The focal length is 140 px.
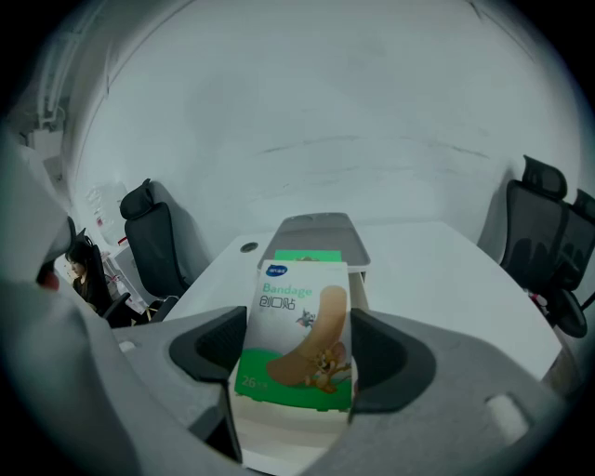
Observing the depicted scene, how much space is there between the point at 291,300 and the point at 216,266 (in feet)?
1.423

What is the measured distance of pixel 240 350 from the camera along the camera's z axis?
2.89 inches

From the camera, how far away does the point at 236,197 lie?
1.789ft

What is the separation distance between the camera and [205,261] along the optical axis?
74.6 cm

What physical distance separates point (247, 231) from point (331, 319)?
1.949 ft

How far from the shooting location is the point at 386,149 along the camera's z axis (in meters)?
0.397

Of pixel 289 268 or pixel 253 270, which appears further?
pixel 253 270

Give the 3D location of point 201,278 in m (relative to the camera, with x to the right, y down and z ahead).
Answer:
(-0.303, 0.128, 0.376)

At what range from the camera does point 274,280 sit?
3.89 inches

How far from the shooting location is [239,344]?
7.3 cm

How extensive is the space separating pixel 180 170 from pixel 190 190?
4.14 inches

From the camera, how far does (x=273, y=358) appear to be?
0.069m

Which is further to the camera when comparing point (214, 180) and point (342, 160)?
point (214, 180)

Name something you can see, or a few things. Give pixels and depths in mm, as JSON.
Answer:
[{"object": "small package", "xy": [296, 320], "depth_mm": 82}]

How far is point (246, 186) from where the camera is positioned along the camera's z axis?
1.705 feet

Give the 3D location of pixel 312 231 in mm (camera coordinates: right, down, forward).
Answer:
(34, -13, 341)

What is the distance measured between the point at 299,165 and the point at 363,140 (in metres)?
0.239

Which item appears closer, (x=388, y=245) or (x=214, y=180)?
(x=388, y=245)
